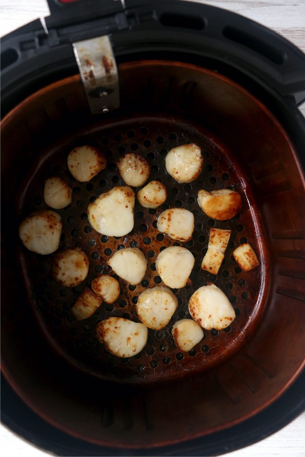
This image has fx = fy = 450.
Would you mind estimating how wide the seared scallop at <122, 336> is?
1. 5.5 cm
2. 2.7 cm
2. 2.7 cm

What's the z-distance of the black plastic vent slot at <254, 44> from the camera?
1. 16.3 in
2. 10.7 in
2. 10.7 in

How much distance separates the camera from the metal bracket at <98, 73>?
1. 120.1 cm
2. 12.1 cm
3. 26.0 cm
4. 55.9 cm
3. 26.0 cm

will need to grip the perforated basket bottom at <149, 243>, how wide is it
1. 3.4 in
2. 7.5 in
2. 7.5 in

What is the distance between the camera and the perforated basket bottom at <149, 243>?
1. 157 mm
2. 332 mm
2. 332 mm

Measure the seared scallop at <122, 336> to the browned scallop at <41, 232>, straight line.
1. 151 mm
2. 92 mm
2. 92 mm

